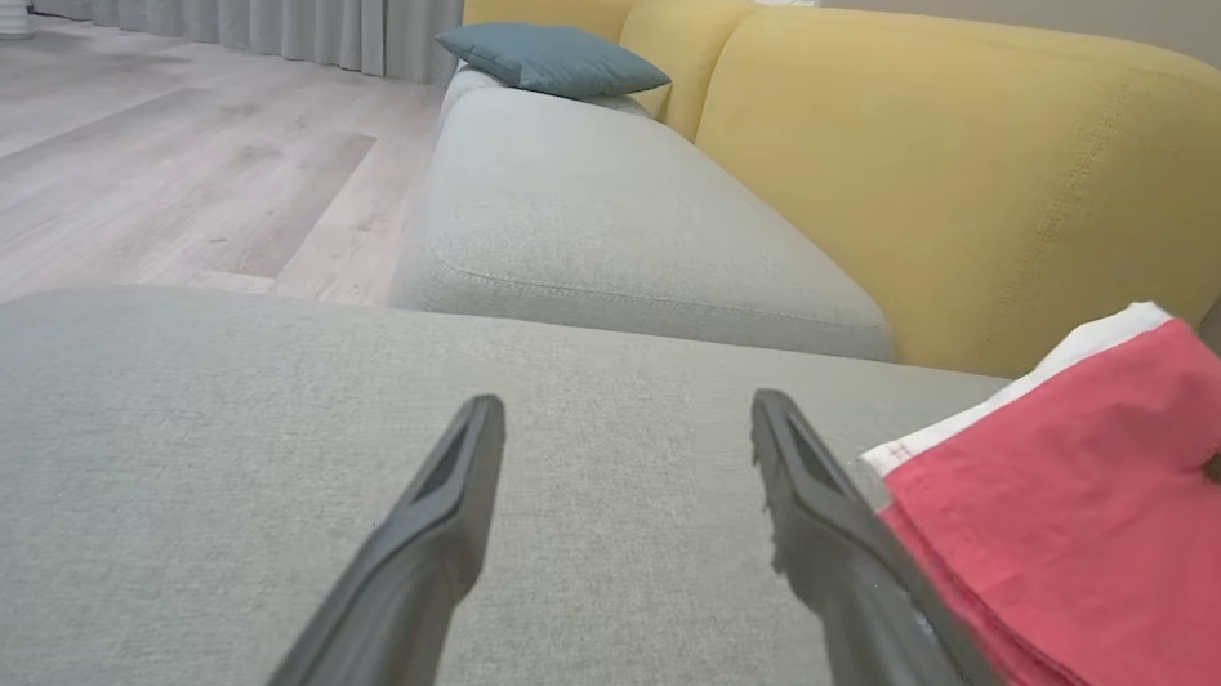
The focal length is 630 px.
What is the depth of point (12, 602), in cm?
19.4
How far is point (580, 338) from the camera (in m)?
0.440
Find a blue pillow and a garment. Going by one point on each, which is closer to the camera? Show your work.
Blue pillow: at (551, 59), depth ≈ 156.1 cm
Garment: at (1113, 561), depth ≈ 25.7 cm
Compare the depths: 25.7 < 156.1
Answer: garment
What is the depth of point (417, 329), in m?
0.406
